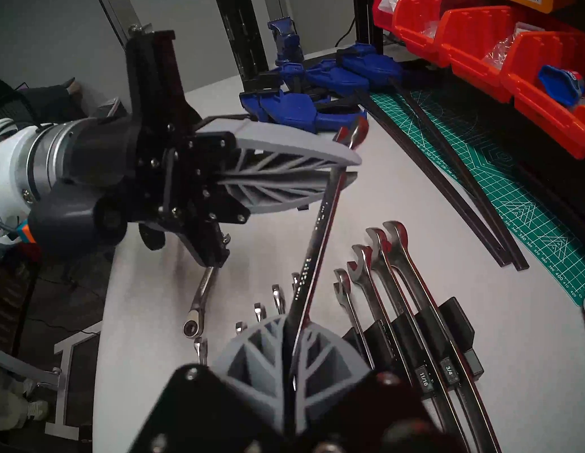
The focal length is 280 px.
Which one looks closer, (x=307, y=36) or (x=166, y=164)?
(x=166, y=164)

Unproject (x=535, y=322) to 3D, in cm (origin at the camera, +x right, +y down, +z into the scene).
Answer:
(19.5, 7.4, 18.7)

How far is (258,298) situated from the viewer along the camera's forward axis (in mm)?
252

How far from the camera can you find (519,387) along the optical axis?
0.528ft

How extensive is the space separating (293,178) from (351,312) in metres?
0.124

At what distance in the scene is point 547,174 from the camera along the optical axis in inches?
10.39

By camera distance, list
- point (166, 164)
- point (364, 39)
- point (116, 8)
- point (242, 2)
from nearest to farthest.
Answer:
point (166, 164), point (242, 2), point (364, 39), point (116, 8)

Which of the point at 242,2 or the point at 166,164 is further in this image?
the point at 242,2

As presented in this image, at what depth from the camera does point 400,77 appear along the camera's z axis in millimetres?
419

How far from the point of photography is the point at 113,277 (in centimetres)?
30.9

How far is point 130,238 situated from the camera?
0.348 metres

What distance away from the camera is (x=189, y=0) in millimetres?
1547

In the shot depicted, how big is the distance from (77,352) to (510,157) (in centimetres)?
181.5

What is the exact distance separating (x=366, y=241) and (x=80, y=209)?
0.233 meters

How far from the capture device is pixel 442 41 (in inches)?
10.84

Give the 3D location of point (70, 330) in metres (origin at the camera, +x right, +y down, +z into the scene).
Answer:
(-1.239, 0.568, 1.319)

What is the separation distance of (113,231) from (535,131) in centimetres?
46.8

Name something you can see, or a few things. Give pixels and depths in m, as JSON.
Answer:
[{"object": "green cutting mat", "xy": [487, 187], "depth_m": 0.285}]
